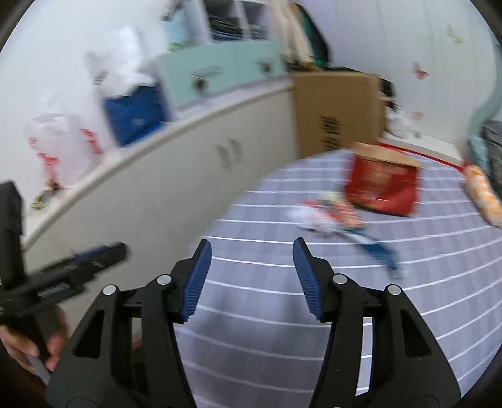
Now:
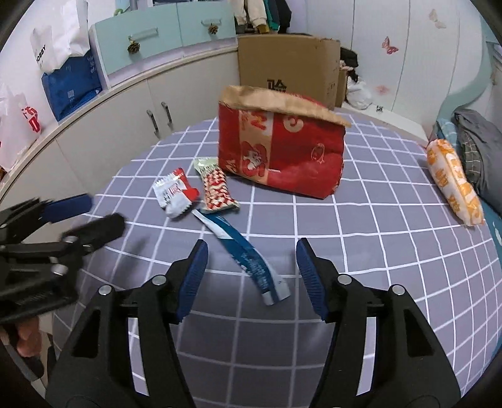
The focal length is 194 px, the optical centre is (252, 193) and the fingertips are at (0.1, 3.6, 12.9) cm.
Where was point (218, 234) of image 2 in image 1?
[365, 243]
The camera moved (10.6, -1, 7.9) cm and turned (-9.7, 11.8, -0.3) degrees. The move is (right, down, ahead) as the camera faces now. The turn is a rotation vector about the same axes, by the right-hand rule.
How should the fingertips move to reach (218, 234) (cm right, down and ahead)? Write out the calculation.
Same point in image 1: (365, 243)
Lens distortion: too large to triangulate
Depth by eye: about 14.7 cm
Right of the camera = (x - centre x) * depth / focal length = (218 - 252) * 14.7 / 194 = -2.6 cm
Down from the camera = (y - centre y) * depth / focal length = (234 - 193) * 14.7 / 194 = 3.1 cm
Offset = (right, down, depth) - fingertips = (-2.6, 3.1, 14.7) - (0.1, 3.6, 12.9) = (-2.7, -0.5, 1.8) cm
Between the fingers? no
